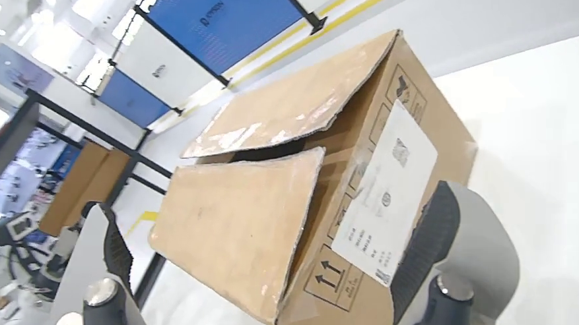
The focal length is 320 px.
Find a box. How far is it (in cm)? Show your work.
Position in the image: (314, 177)
Endpoints: (255, 316), (387, 33)
Apparent size = √((387 − 255)² + (316 − 33)²) = 312 px
Physical size ≈ 23.8 cm
Distance from the camera = focal length × physical size ÷ apparent size = 320 × 23.8 ÷ 312 = 24.4 cm
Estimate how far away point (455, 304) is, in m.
0.068
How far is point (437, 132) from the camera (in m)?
0.287
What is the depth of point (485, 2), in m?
1.299
